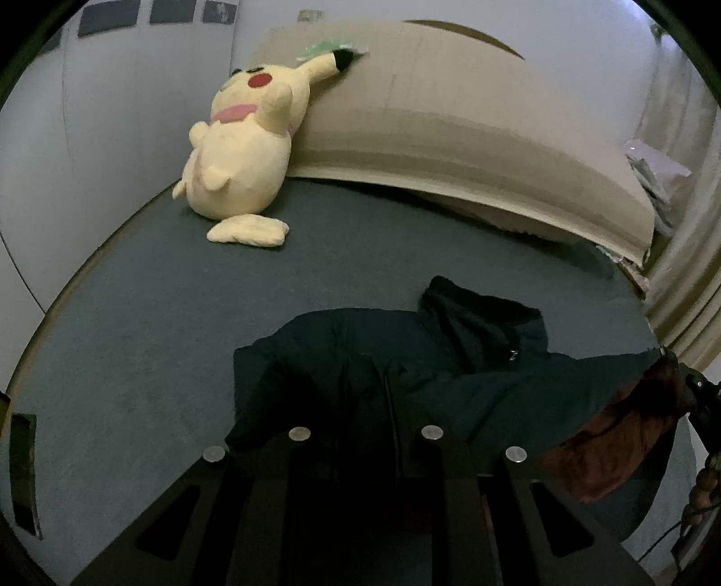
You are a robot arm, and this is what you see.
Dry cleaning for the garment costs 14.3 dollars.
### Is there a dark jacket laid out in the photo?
Yes, a dark jacket is spread out in front of the gripper.

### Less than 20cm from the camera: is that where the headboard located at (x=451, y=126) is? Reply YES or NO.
NO

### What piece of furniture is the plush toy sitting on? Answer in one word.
Bed

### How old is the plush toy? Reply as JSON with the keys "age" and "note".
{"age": null, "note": "The photo can't show how old the plush toy is."}

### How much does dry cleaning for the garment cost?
14.3 dollars

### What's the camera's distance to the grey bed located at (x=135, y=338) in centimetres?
about 22.5cm

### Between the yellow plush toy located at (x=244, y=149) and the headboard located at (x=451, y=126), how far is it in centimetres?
about 34.8cm

